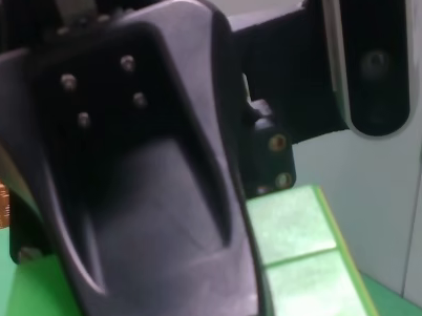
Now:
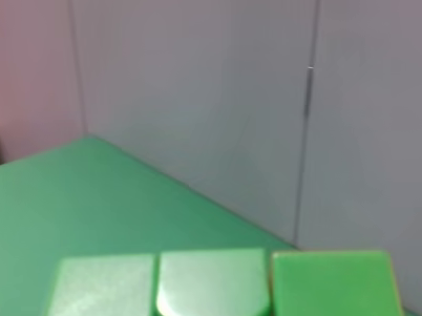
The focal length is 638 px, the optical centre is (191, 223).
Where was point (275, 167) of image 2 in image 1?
[384, 213]
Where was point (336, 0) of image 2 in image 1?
out of view
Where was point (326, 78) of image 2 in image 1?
out of view
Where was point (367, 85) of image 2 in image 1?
out of view
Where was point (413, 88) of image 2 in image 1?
out of view
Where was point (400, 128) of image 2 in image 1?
out of view
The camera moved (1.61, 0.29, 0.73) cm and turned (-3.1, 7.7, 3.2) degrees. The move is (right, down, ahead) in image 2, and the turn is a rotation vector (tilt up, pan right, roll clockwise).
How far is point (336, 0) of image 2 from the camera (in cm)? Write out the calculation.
Match in image 1: out of view, so can't triangulate
Depth by eye ≈ 46.9 cm
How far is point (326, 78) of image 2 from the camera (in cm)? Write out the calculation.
Match in image 1: out of view, so can't triangulate
Depth by eye ≈ 50.1 cm
